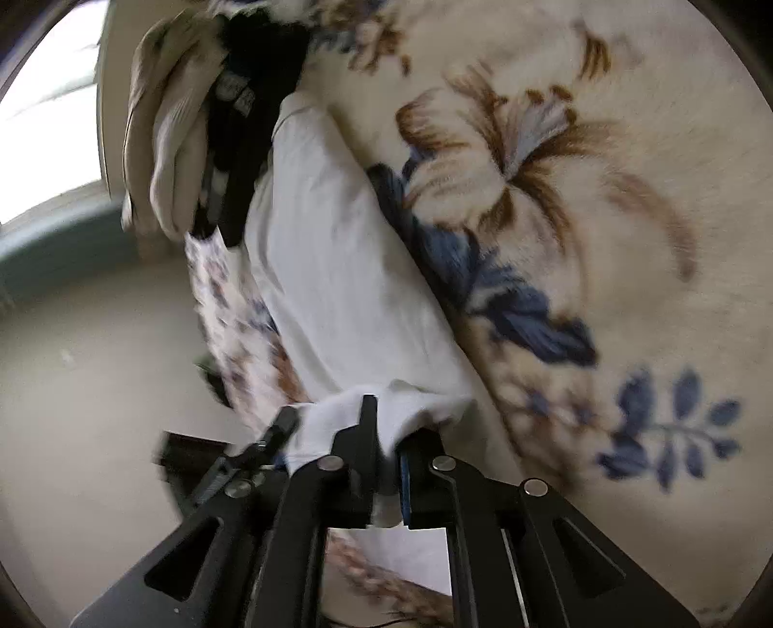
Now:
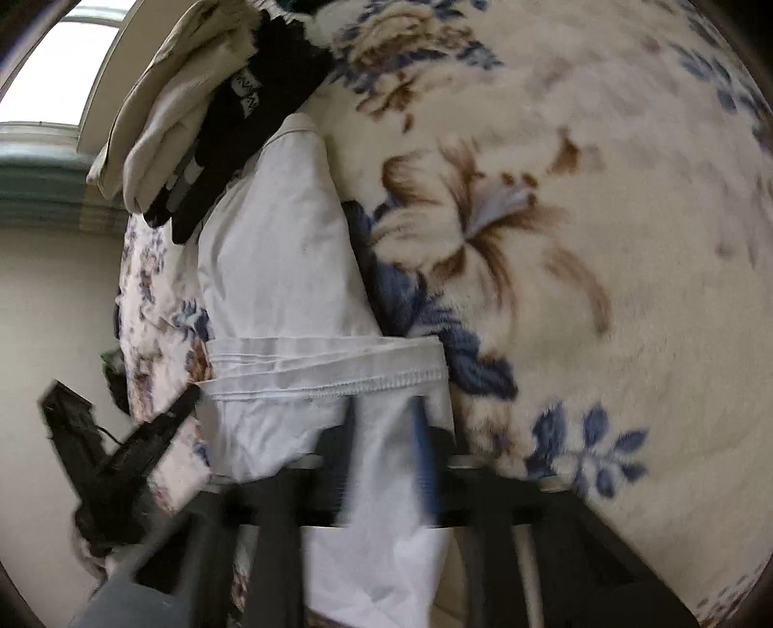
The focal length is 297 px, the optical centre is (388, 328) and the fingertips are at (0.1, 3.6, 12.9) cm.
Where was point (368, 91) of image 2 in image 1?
[354, 47]
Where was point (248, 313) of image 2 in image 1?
[304, 306]
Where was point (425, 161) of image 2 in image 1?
[438, 101]
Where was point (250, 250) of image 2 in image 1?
[290, 244]
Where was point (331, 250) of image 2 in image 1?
[362, 228]
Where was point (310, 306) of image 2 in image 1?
[354, 292]
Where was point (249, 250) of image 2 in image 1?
[288, 245]
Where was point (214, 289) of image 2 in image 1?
[271, 286]
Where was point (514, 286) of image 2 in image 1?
[575, 228]
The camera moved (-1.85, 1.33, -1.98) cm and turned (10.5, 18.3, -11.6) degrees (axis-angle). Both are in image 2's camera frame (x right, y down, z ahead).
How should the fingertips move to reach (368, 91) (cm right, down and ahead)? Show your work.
In image 1: (354, 47)
Lens distortion: too large to triangulate
Depth ≈ 18.5 cm
Right of the camera ≈ -1.7 cm
Down from the camera ≈ -19.4 cm
Offset = (right, down, depth) - fingertips = (-1.7, -19.4, 18.5) - (0.1, 3.6, 12.9) = (-1.8, -23.0, 5.6) cm
Is that point where the fingertips would close? no
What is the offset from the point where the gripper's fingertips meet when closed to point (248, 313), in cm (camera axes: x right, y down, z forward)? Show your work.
In image 1: (304, 306)
Lens distortion: too large to triangulate
Depth ≈ 21.3 cm
Right of the camera ≈ -11.0 cm
Down from the camera ≈ -1.1 cm
Offset = (right, down, depth) - fingertips = (-11.0, -1.1, 21.3) - (0.1, 3.6, 12.9) = (-11.1, -4.7, 8.4) cm
Is that point where the fingertips would close? no
